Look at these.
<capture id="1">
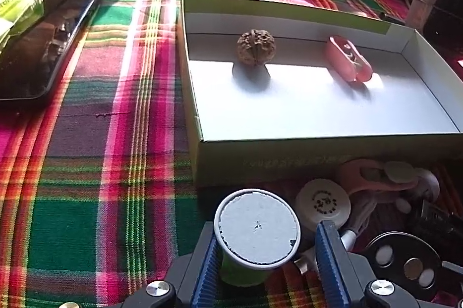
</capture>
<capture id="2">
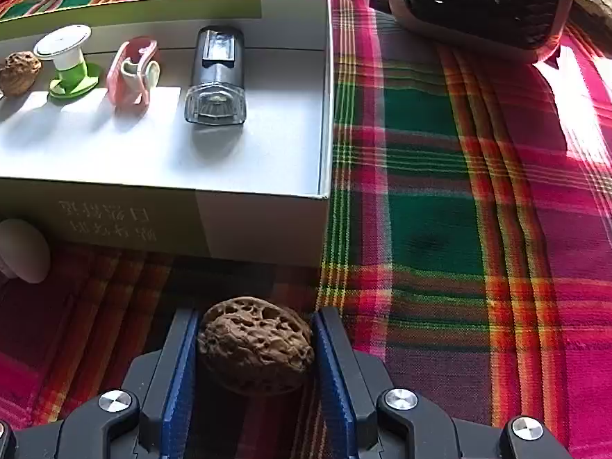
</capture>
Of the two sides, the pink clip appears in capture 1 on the right.
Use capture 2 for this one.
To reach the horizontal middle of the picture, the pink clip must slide right.
